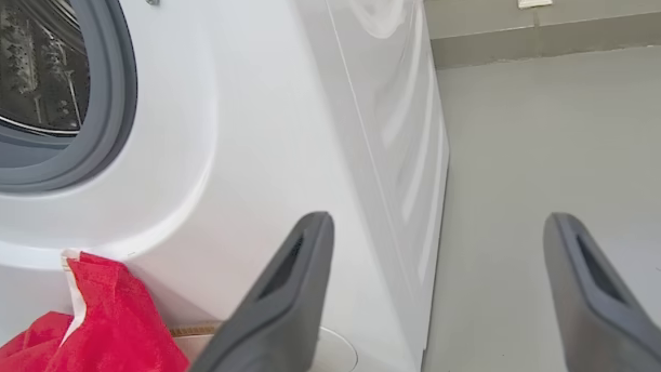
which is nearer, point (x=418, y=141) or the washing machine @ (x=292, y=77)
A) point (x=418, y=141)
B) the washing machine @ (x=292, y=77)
B
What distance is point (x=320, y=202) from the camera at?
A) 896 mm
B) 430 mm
B
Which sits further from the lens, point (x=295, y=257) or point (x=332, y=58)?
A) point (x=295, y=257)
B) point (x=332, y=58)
B
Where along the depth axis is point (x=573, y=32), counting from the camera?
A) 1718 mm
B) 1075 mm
B
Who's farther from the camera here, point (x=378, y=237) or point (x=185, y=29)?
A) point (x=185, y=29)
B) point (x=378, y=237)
B
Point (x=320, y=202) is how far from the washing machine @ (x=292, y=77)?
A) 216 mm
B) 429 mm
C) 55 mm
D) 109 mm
D
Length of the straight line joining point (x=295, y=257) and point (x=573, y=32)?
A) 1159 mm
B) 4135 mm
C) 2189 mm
A
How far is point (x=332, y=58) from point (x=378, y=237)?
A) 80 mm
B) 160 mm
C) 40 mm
B
